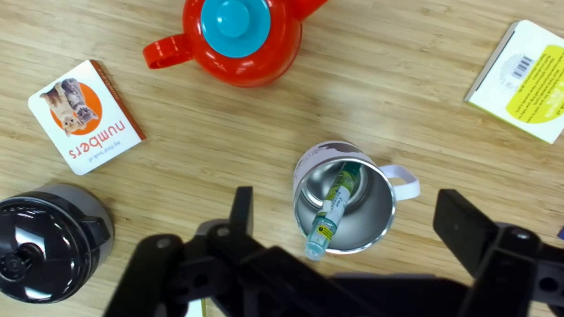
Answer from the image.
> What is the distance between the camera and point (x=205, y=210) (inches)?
Roughly 15.9 in.
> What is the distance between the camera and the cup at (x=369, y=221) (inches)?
Roughly 12.8 in.
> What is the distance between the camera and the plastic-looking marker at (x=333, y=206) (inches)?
Roughly 11.9 in.
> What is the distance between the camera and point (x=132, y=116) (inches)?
Roughly 14.9 in.
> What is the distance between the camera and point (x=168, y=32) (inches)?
Roughly 14.1 in.
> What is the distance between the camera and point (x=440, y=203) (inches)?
Roughly 6.2 in.
